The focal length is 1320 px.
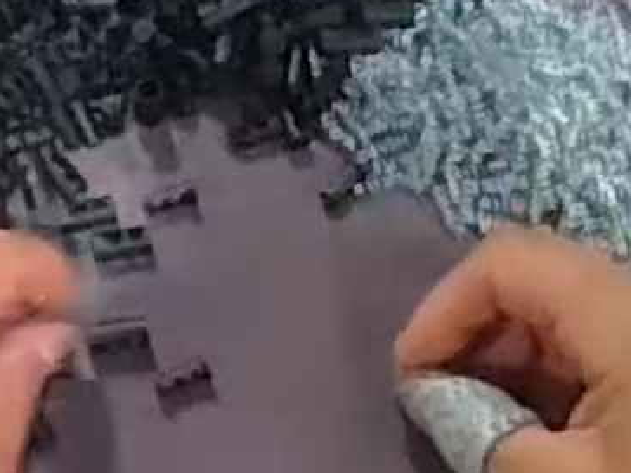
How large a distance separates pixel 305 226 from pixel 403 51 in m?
0.064

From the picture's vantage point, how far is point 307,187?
0.415m

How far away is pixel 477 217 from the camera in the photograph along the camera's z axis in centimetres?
41.6

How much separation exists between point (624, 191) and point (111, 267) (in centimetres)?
16.1

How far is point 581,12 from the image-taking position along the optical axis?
441 millimetres

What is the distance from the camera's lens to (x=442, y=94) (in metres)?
0.420

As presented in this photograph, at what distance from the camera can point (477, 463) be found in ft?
1.135

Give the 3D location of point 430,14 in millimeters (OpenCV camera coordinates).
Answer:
(36, -71, 425)

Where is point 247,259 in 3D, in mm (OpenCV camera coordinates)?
(-21, 7, 405)

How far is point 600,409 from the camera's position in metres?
0.330

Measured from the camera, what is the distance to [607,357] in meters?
0.327

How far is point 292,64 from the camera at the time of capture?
42.0cm

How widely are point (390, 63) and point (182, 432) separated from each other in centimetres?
13.3

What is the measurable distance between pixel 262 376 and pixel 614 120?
0.463ft

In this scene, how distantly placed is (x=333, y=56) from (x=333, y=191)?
4.2 cm

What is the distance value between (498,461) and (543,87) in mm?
134

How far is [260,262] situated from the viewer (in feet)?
1.328

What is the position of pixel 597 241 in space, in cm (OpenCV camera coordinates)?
(8.5, 0.1, 41.5)
